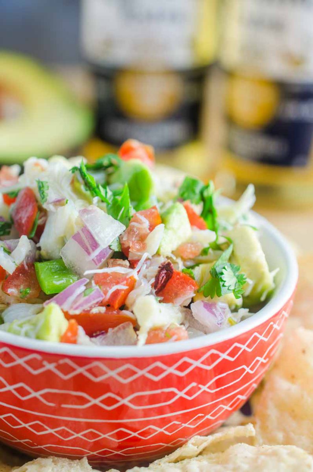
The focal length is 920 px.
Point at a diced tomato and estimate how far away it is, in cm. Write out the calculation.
Position in the image: (100, 320)
Endpoints: (66, 319), (134, 318)
Size in pixels = √((134 - 66)² + (319 - 318)²) = 68 px
Physical size ≈ 2.0 cm
Depth = focal length × physical size / size in pixels = 920 × 2.0 / 68 = 27.1 cm
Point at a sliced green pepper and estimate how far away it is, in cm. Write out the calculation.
Position in the image: (54, 276)
Endpoints: (36, 272), (77, 280)
Size in pixels = √((77 - 36)² + (280 - 272)²) = 42 px
Physical size ≈ 1.3 cm
Depth = focal length × physical size / size in pixels = 920 × 1.3 / 42 = 28.5 cm
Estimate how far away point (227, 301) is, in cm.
28.5
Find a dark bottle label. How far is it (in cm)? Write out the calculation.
Position in the image: (149, 106)
Endpoints: (97, 106), (199, 106)
Size in pixels = 199 - 97 = 102 px
Physical size ≈ 6.0 cm
Depth = focal length × physical size / size in pixels = 920 × 6.0 / 102 = 54.1 cm
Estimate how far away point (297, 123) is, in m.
0.502
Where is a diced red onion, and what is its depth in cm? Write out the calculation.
Position in the image: (91, 240)
Endpoints: (75, 270), (107, 214)
Size in pixels = √((107 - 75)² + (270 - 214)²) = 64 px
Physical size ≈ 2.0 cm
Depth = focal length × physical size / size in pixels = 920 × 2.0 / 64 = 28.8 cm
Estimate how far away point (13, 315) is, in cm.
27.2
